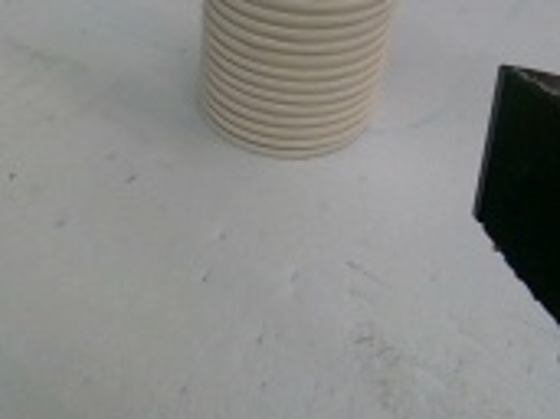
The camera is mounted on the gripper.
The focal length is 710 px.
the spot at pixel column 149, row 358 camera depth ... 21cm.
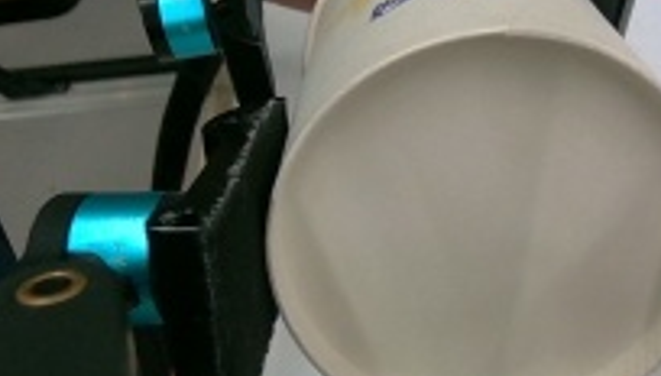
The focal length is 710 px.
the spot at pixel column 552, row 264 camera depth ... 8cm.
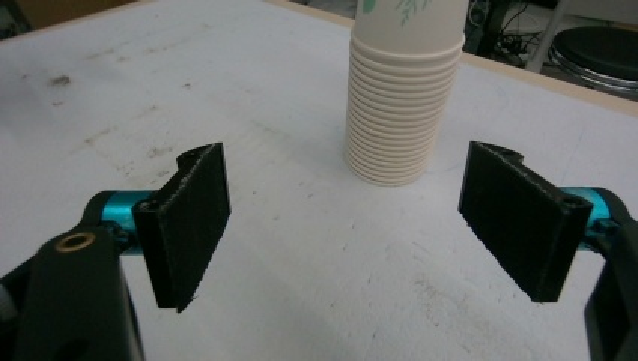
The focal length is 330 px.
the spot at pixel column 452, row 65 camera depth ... 20cm.
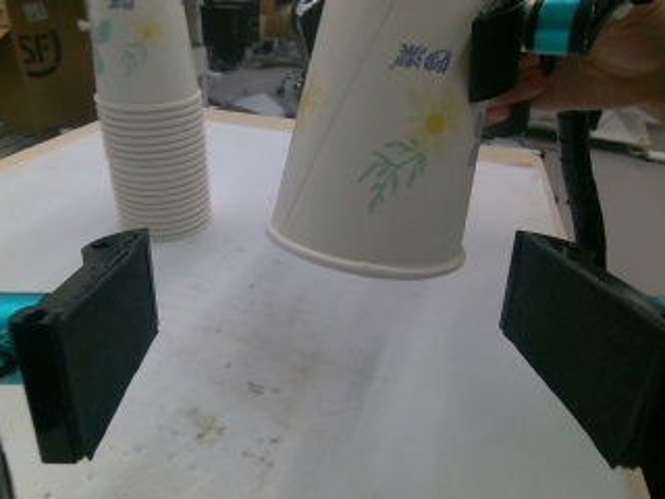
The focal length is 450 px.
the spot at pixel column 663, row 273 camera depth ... 158cm.
